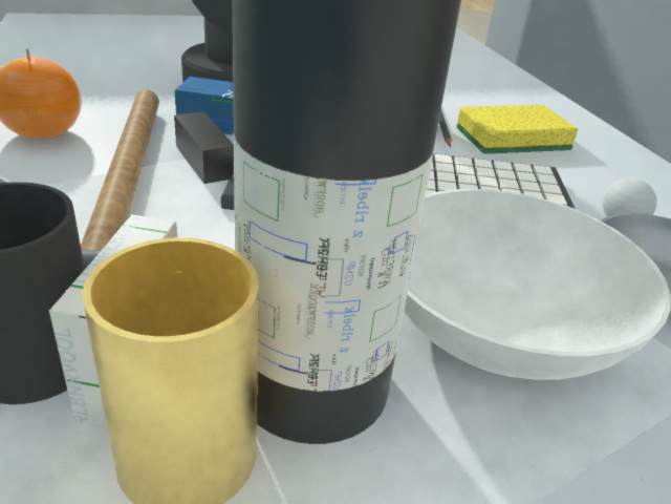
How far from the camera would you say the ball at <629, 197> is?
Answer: approx. 51 centimetres
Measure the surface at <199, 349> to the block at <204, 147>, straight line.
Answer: approx. 33 centimetres
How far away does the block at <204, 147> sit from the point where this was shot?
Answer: approx. 53 centimetres
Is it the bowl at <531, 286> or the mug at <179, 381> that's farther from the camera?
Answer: the bowl
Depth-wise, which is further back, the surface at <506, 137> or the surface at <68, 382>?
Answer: the surface at <506, 137>
